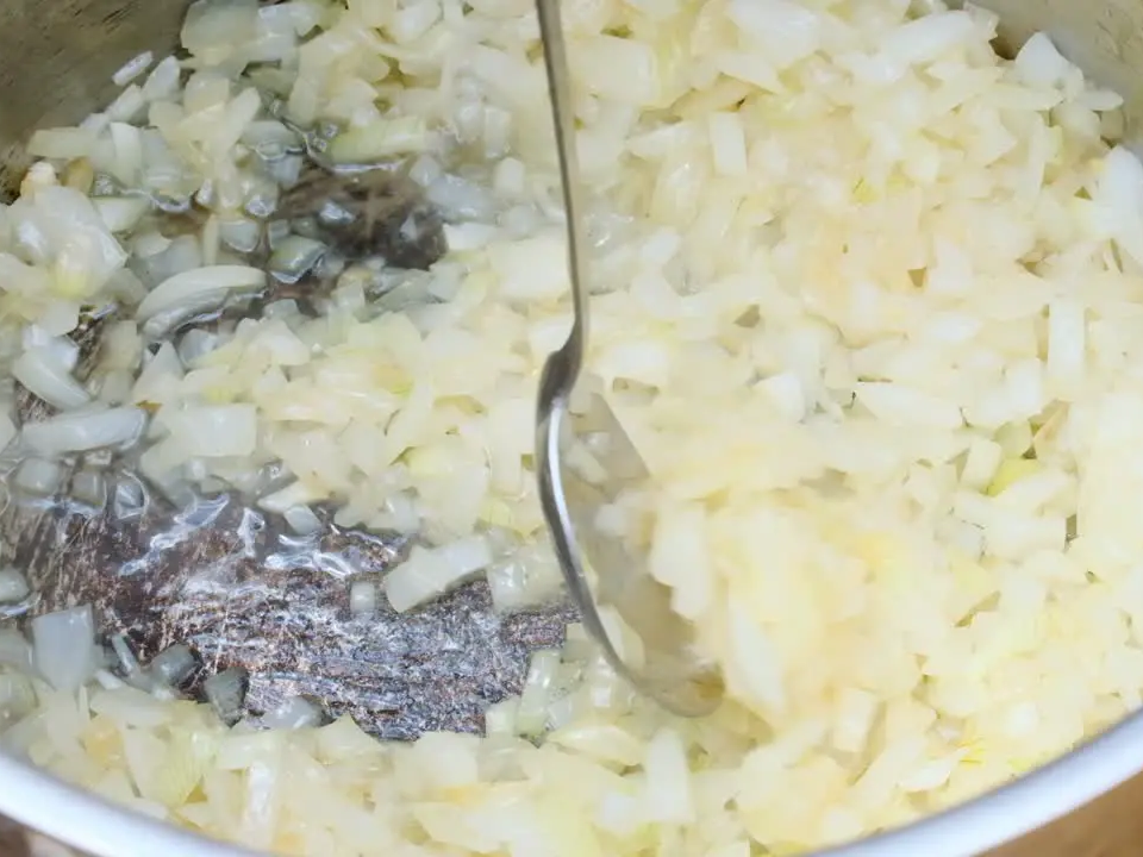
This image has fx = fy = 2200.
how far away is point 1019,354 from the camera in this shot 37.7cm
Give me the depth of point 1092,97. 39.9cm
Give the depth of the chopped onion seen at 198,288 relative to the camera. 40.0cm
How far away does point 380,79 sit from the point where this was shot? 42.2cm
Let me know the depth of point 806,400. 37.6cm
